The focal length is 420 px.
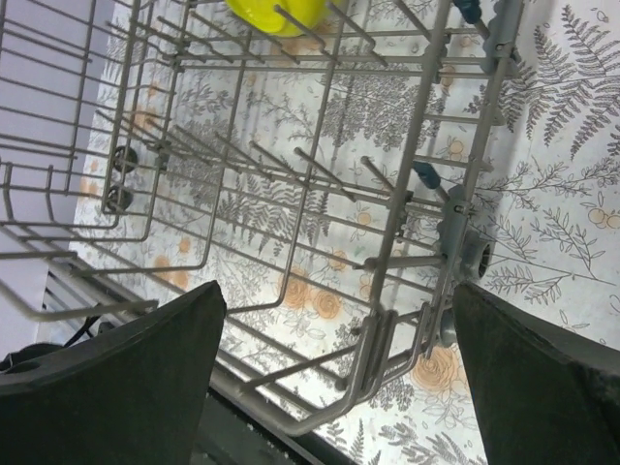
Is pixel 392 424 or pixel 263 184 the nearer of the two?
pixel 392 424

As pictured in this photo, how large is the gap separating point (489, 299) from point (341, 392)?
27.2 cm

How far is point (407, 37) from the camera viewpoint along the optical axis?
33.7 cm

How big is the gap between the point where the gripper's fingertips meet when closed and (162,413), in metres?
0.070

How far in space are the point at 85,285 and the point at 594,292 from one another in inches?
15.51

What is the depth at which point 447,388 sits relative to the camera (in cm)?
30.1

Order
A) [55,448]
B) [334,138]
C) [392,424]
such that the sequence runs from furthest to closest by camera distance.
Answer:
[334,138]
[392,424]
[55,448]

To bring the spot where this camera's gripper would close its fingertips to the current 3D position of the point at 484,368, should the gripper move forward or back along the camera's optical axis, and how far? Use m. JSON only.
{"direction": "back", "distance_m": 0.036}

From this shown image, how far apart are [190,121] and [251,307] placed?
0.240 metres

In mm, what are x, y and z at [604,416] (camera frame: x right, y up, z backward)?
(45, -28, -60)

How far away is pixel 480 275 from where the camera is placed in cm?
28.7

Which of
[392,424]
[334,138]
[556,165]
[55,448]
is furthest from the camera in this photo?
[334,138]

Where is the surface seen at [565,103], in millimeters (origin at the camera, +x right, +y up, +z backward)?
(167, 85, -262)

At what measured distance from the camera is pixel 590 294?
248mm

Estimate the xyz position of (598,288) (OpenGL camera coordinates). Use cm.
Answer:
(17.9, -3.4, -24.5)

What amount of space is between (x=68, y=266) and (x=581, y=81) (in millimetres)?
742

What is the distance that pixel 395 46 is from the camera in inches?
13.53

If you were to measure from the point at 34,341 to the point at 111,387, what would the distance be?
32.49 inches

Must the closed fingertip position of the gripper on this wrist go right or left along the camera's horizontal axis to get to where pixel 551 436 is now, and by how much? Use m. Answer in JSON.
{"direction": "right", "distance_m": 0.036}

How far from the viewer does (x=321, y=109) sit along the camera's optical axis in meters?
0.381

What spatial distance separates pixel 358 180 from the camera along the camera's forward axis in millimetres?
359

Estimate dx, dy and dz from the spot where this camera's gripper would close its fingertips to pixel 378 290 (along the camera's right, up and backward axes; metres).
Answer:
(0.017, -0.003, -0.016)

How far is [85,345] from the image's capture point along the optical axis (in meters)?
0.094

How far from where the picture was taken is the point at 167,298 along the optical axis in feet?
1.717

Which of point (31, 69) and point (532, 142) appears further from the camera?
point (31, 69)

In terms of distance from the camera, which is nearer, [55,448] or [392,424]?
[55,448]

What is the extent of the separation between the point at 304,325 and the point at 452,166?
0.653 ft
